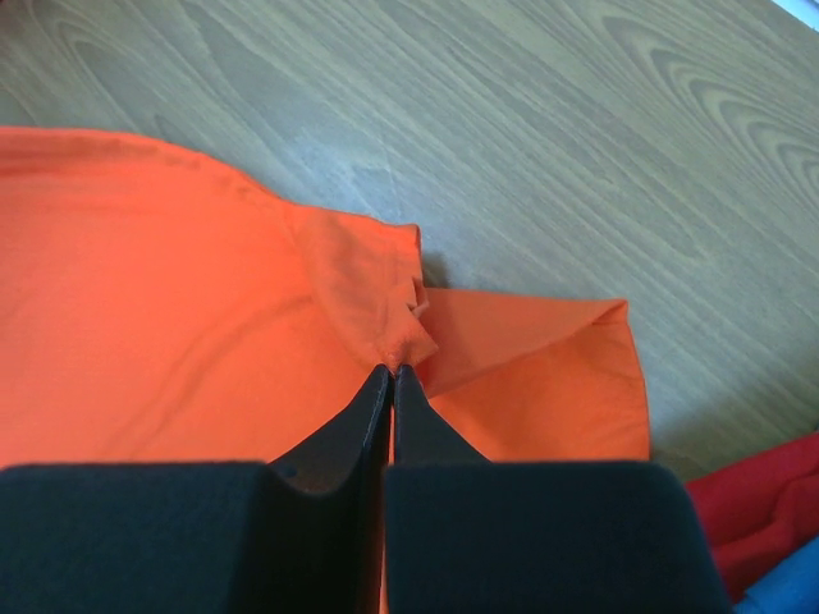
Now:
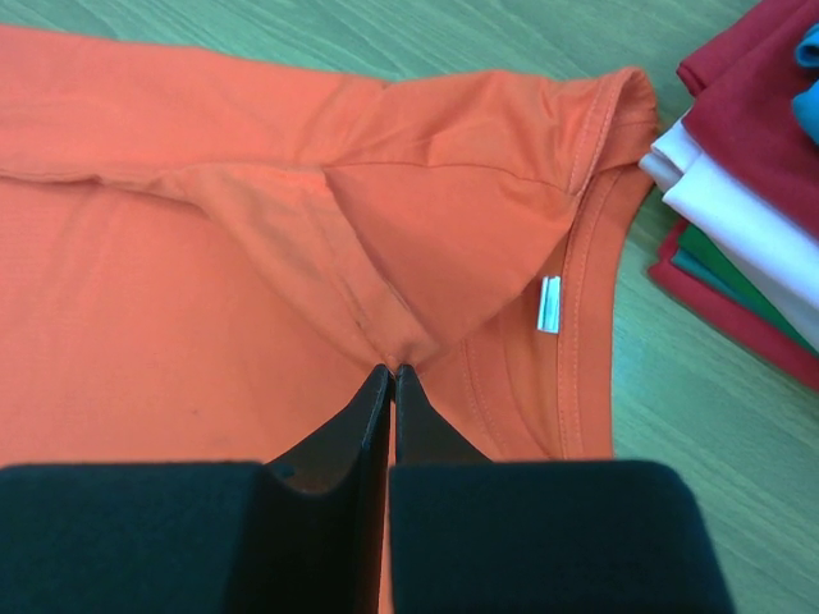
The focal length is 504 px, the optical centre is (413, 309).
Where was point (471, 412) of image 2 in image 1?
out of view
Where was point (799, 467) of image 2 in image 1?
out of view
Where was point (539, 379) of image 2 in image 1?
out of view
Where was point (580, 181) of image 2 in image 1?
hidden
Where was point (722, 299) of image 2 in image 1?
out of view
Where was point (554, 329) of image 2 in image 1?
out of view
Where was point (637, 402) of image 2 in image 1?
out of view
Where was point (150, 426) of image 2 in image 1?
out of view
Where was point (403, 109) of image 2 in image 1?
hidden
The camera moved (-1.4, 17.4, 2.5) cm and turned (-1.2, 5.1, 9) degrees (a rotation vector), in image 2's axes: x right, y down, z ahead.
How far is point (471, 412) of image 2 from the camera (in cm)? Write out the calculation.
In image 1: out of view, so can't triangulate
Depth ≈ 27.0 cm
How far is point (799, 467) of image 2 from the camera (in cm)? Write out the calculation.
In image 1: out of view, so can't triangulate
Depth ≈ 25.5 cm
